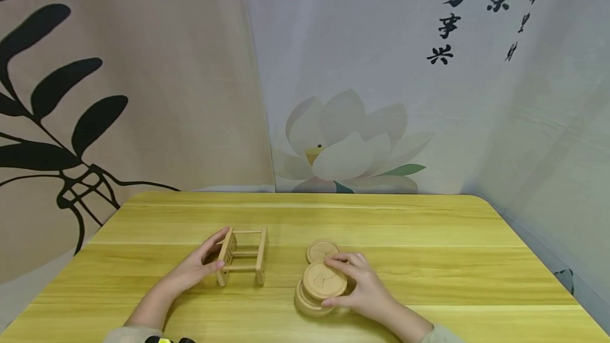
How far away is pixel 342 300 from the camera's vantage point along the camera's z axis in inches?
15.68

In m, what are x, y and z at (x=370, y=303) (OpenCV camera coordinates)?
(0.103, 0.229, 0.394)

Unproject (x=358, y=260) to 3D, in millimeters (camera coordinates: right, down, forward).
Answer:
(95, 174, 443)

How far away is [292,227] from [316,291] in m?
0.206

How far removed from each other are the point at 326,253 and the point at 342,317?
13.8 cm

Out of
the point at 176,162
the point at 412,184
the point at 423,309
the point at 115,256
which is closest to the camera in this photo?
the point at 423,309

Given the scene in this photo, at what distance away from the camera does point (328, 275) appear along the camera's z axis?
0.443 meters

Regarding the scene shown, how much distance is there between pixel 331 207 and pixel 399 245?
194mm

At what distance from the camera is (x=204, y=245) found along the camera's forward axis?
48.7 cm

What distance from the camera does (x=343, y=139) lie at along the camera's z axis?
24.49 inches

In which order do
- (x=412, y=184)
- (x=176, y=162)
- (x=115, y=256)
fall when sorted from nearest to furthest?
(x=115, y=256) → (x=176, y=162) → (x=412, y=184)

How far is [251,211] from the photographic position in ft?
2.131

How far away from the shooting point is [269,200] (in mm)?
689

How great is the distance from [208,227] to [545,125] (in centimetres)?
79.2

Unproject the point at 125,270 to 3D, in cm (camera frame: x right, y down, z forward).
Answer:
(-35.5, 21.8, 51.4)

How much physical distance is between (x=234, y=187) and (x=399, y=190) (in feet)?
1.546

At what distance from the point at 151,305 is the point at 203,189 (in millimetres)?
352

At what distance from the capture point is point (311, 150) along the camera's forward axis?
0.642m

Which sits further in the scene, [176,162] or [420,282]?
[176,162]

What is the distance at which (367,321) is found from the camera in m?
0.410

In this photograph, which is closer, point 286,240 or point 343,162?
point 286,240

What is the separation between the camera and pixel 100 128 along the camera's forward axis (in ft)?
1.861
